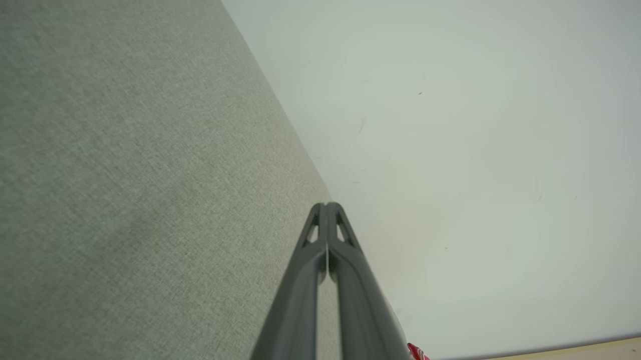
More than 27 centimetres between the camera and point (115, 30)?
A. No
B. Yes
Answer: A
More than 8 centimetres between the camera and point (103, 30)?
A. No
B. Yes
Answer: B
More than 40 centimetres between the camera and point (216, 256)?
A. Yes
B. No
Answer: B
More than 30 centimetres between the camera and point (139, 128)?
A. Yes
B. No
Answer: B
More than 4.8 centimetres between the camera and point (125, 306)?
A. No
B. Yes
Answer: B
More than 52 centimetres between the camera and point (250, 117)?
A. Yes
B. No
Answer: B
